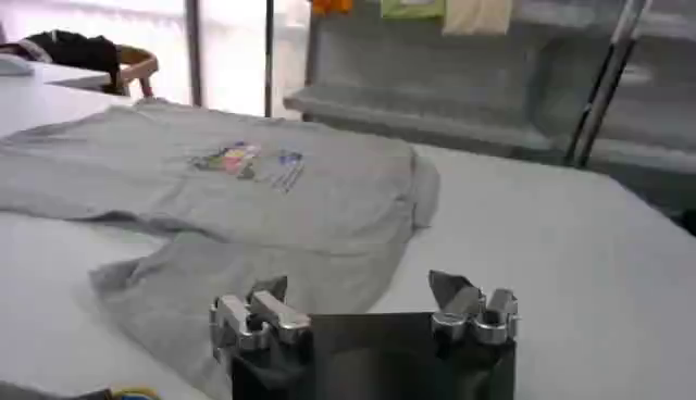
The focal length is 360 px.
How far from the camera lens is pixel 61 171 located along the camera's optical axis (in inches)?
17.87

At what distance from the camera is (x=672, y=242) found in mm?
408

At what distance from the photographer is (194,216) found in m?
0.374

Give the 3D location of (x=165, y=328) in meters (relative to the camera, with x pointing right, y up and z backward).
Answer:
(-0.122, -0.079, -0.233)

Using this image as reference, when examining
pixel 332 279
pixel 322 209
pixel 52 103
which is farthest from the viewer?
pixel 52 103

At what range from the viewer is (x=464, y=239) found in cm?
38.3

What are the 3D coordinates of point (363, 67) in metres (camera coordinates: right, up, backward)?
(0.048, 0.583, -1.509)

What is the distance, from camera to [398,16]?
1.064 meters

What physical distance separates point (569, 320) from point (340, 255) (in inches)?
7.67

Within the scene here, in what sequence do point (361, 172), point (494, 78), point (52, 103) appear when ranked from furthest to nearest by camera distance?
point (494, 78)
point (52, 103)
point (361, 172)

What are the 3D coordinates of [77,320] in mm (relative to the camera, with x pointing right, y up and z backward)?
(-190, -78, -246)

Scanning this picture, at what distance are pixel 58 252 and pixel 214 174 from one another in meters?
0.199

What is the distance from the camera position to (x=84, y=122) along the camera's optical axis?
644 millimetres

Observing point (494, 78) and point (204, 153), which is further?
point (494, 78)

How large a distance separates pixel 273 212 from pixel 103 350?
0.210m

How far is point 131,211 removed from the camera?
0.370m

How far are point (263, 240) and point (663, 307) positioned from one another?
35.9cm

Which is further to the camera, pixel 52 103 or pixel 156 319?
pixel 52 103

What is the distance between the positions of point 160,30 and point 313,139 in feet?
5.858

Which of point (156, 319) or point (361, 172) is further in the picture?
point (361, 172)

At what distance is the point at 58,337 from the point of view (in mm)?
232

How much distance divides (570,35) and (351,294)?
4.743 feet

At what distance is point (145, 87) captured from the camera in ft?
4.932
